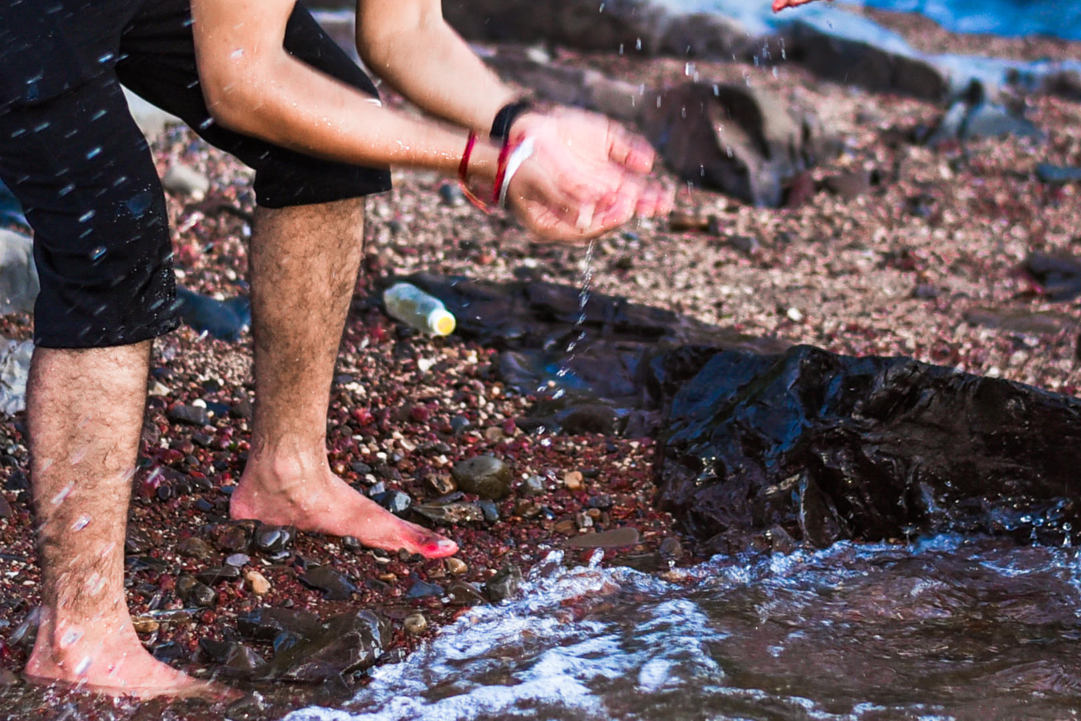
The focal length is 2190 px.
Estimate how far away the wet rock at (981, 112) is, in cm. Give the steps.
Edge pixels: (920, 141), (1042, 133)
Physical size ~ 34.4 cm
Size in the image = sqrt((1042 - 920)**2 + (141 - 133)**2) = 122 px
Distance = focal length * physical size / size in the image = 2190 * 34.4 / 122 = 617.5 cm
